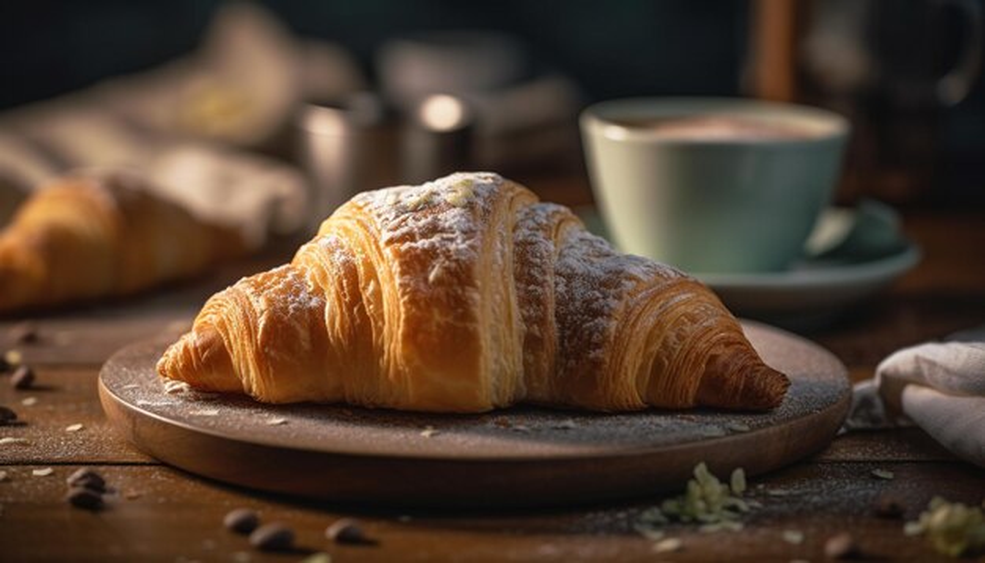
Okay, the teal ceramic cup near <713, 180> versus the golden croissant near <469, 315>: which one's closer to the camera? the golden croissant
